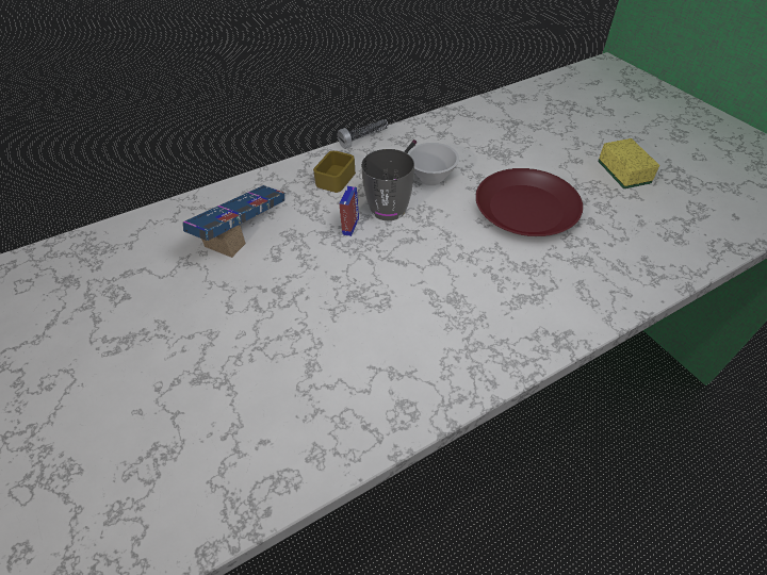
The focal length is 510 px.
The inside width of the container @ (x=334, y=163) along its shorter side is 4 centimeters.
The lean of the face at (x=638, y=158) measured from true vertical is 90°.
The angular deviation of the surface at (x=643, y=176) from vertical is 0°.
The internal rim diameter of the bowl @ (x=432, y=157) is 8 centimeters.
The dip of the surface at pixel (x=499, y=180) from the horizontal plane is 36°.
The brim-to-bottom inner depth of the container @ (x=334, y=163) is 3 centimeters.
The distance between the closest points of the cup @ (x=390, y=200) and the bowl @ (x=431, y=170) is 3 centimeters.
